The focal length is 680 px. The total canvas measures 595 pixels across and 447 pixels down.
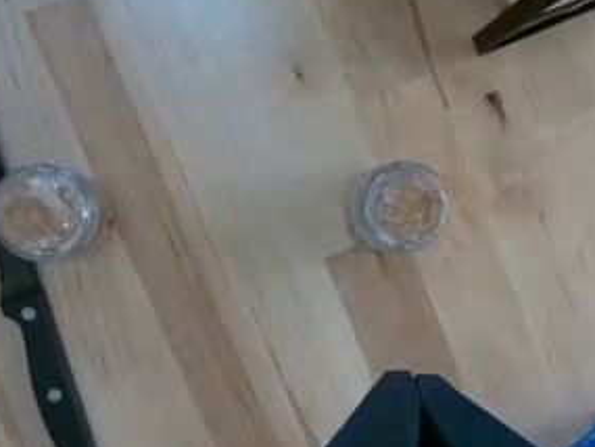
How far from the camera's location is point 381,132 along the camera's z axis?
0.346 meters

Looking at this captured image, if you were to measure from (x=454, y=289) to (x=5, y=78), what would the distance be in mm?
240

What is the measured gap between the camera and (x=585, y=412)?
353 millimetres

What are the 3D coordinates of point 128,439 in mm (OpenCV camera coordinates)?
(-83, 107, 331)

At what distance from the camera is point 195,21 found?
33.8 cm

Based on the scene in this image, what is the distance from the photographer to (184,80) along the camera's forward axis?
0.338m

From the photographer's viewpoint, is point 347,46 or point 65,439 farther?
point 347,46

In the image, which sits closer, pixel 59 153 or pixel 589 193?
pixel 59 153

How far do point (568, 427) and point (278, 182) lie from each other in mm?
205

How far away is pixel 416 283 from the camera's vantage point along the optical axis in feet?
1.135

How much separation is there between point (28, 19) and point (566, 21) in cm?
26.8

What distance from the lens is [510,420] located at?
34.9cm

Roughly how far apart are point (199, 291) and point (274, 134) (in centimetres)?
8.6

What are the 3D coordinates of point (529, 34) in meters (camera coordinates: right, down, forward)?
(0.121, -0.098, 0.352)

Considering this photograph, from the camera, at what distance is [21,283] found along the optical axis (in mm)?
323

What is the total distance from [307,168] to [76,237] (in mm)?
118

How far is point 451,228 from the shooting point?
13.71 inches

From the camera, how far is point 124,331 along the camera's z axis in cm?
33.3

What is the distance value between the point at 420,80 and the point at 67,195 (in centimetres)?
18.0

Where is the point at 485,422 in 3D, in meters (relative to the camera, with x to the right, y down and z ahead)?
(0.023, 0.025, 0.081)
